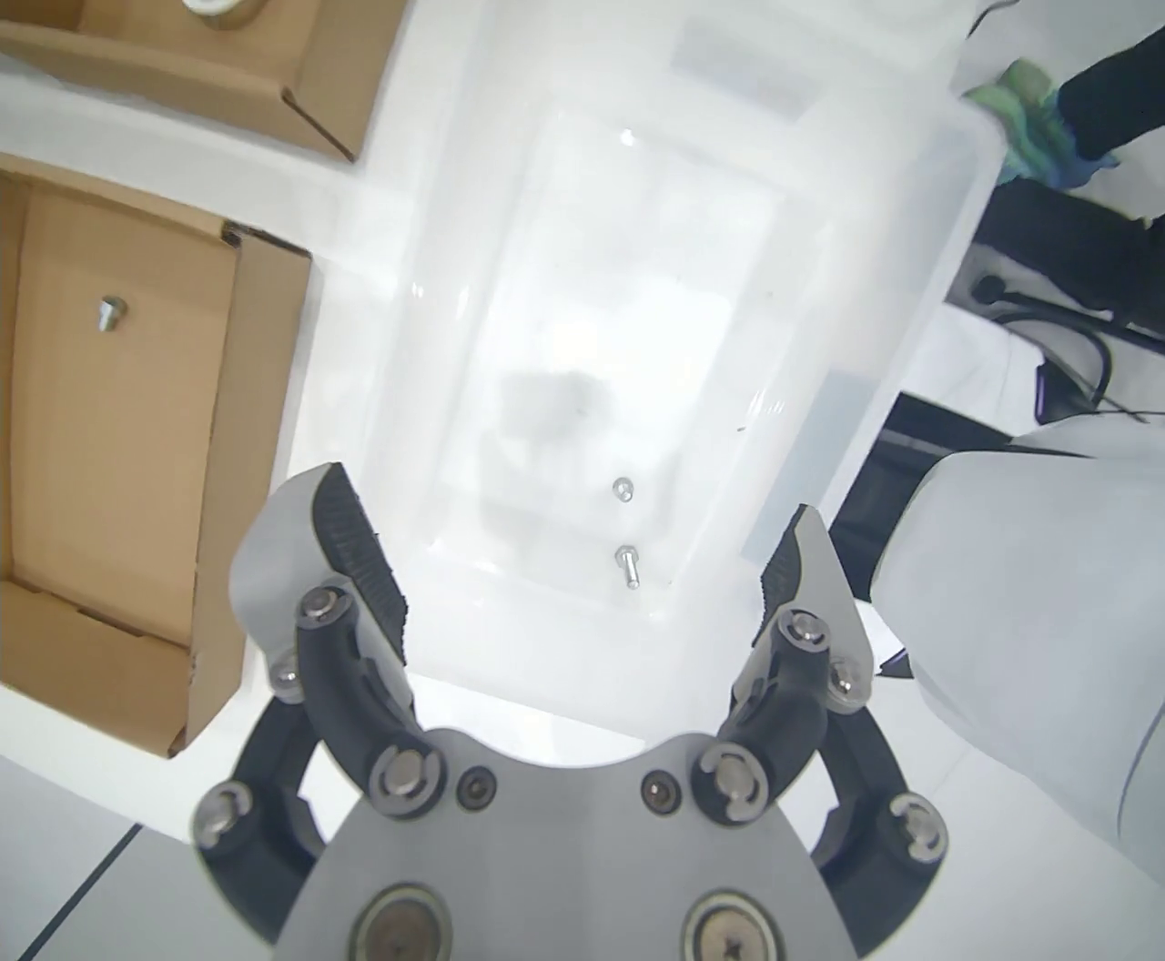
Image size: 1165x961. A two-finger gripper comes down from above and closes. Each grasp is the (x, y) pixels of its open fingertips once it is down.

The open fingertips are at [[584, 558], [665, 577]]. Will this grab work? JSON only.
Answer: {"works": true}

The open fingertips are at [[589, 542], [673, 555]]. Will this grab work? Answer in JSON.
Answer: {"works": false, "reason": "slips"}

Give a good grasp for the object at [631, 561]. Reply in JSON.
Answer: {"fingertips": [[600, 577], [660, 551]]}

